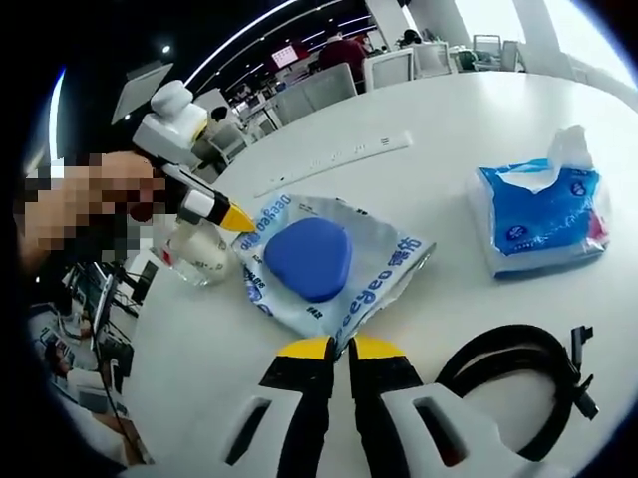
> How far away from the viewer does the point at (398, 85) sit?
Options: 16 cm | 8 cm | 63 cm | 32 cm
63 cm
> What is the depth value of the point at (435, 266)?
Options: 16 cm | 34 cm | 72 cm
16 cm
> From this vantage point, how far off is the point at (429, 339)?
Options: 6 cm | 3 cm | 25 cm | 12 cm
12 cm
